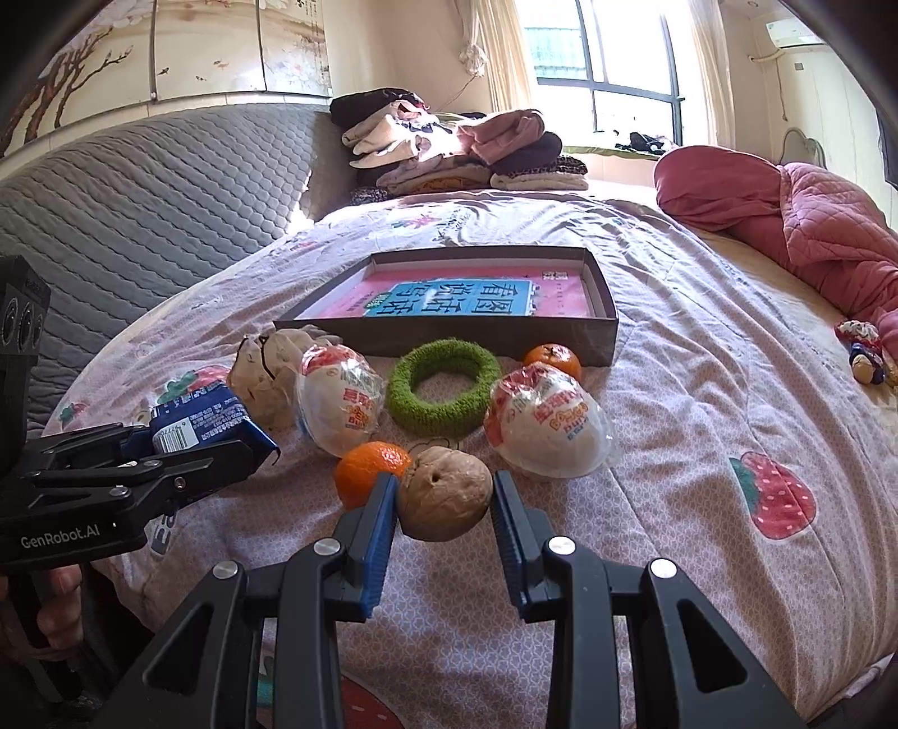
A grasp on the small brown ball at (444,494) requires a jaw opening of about 2.9 cm.
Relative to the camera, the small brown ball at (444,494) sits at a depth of 10.3 cm.
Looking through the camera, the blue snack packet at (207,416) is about 13.4 cm away.
